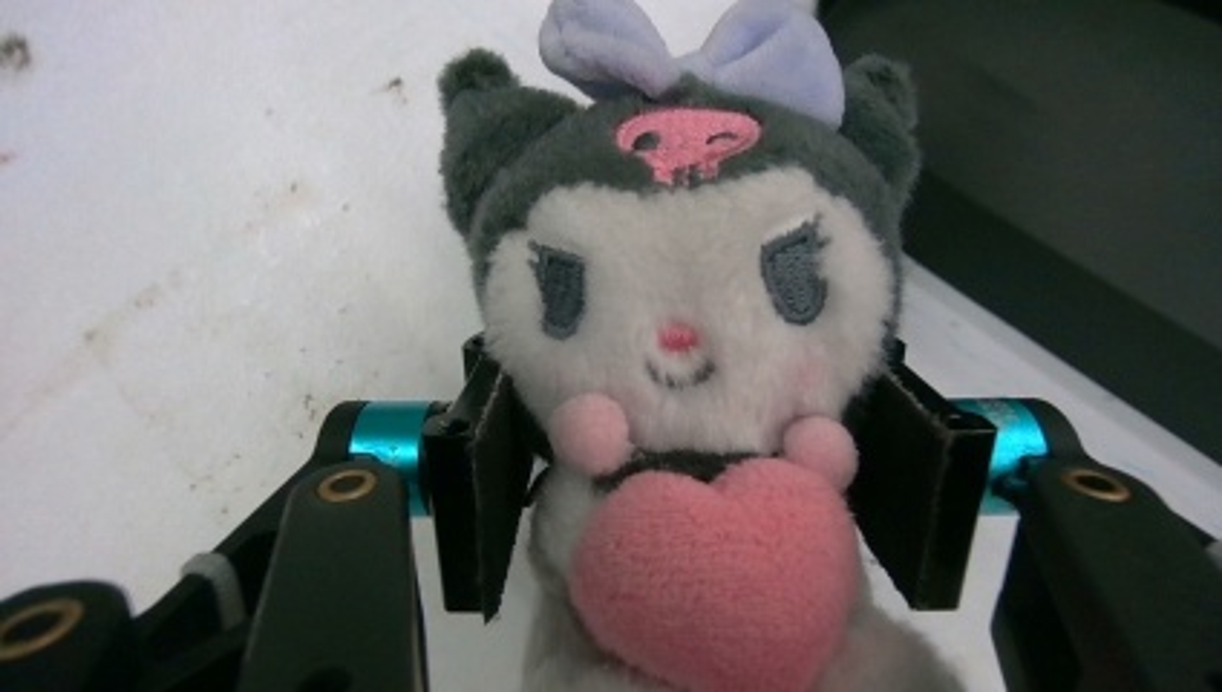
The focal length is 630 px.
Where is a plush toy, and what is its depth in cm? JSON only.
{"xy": [675, 211], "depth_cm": 8.0}
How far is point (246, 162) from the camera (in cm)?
20.2
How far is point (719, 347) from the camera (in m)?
0.079
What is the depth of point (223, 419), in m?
0.164
